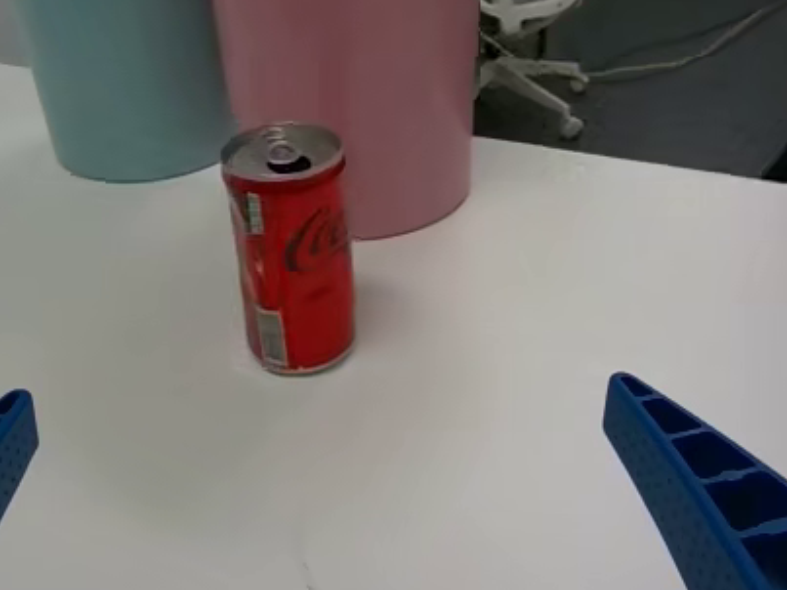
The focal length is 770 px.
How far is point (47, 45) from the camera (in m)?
0.498
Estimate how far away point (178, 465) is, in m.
0.307
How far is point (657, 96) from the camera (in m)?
2.792
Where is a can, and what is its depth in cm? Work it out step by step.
Pixel: (289, 274)
Edge pixels: (280, 124), (298, 375)
Apparent size = sqrt((298 - 280)**2 + (375 - 124)**2) = 252 px
True size ~ 11.3 cm
Depth = focal length * true size / apparent size = 770 * 11.3 / 252 = 34.5 cm
